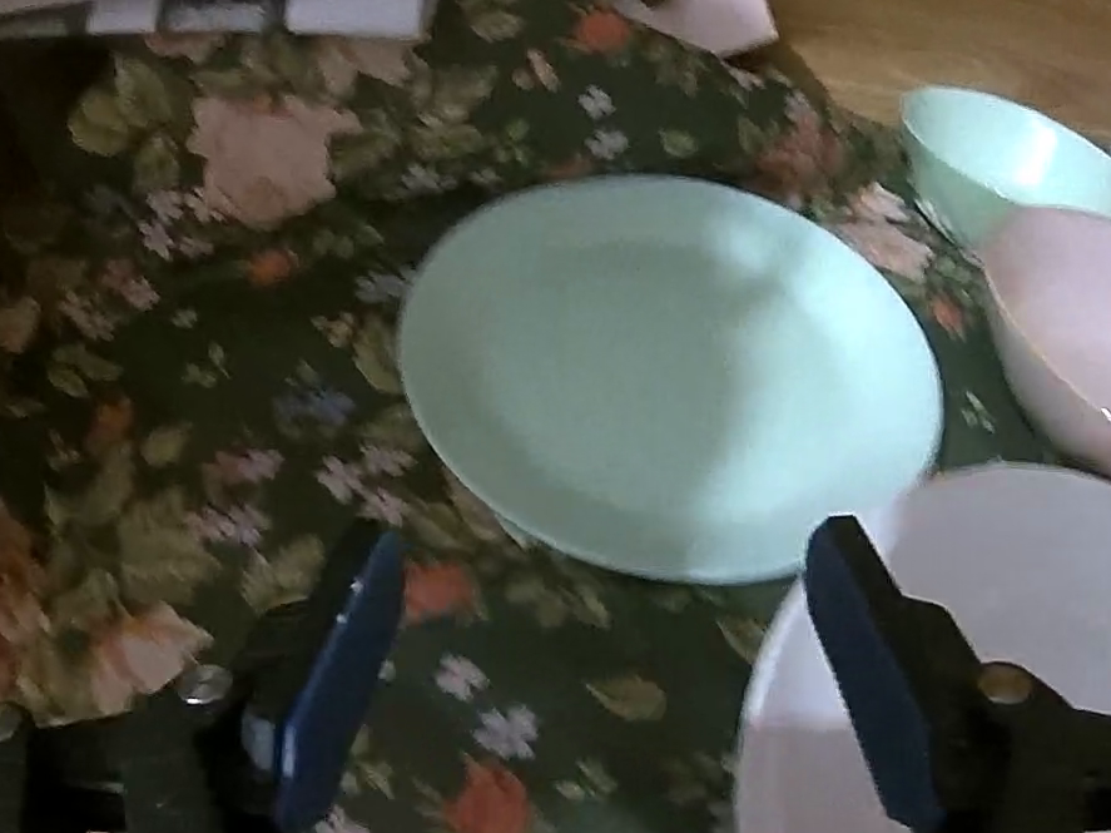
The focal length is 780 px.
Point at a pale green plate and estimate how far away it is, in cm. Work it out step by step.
Position in the image: (658, 371)
Edges: (399, 352), (943, 406)
Apparent size = √((943 − 399)² + (406 − 352)²) = 547 px
Real size ≈ 17.7 cm
Distance = focal length × real size / apparent size = 780 × 17.7 / 547 = 25.2 cm
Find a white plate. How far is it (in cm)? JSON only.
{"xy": [1061, 575], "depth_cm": 18.7}
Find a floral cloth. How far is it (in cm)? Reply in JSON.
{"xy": [129, 456], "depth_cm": 20.8}
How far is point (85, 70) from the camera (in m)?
0.217
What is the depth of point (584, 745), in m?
0.163
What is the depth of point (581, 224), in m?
0.300
